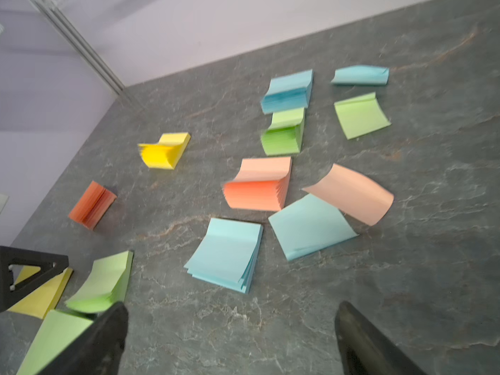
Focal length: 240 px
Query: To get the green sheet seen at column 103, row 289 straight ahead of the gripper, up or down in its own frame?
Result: Down
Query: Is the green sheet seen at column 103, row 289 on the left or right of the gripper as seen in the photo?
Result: Left
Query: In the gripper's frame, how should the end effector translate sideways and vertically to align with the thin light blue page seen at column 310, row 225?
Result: Right: 9.3 centimetres / down: 7.7 centimetres
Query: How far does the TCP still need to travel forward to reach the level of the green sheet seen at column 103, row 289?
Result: Approximately 18.0 centimetres
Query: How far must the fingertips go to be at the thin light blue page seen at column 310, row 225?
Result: Approximately 20.3 centimetres
